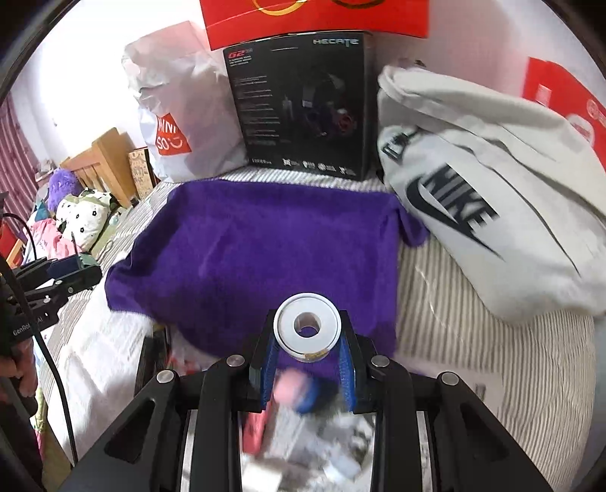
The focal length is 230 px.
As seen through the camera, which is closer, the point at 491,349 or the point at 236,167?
the point at 491,349

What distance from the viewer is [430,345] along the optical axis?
189 millimetres

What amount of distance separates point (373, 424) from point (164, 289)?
0.889ft

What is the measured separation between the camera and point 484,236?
17.3 cm

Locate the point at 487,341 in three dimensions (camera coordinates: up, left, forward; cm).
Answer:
(-8.8, -18.6, 17.7)

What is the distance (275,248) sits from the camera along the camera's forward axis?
0.895ft

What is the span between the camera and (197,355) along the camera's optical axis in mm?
202

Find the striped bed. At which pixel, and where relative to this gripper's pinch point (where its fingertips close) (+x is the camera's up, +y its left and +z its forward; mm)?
[492,340], offset (-51, -193, 47)

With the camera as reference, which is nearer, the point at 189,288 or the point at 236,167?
the point at 189,288

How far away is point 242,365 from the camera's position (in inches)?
2.85

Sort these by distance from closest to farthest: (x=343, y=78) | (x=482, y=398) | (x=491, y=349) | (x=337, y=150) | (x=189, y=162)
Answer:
(x=482, y=398) < (x=491, y=349) < (x=343, y=78) < (x=337, y=150) < (x=189, y=162)

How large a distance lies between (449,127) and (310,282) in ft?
0.786

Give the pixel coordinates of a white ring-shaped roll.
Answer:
(306, 327)

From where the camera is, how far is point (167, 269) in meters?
0.269

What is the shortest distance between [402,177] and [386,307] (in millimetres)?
174

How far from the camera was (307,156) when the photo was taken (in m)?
0.348

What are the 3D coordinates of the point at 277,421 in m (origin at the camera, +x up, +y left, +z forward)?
(-0.140, 0.026, 0.161)

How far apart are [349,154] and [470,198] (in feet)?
0.636

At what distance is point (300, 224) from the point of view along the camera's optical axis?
292mm
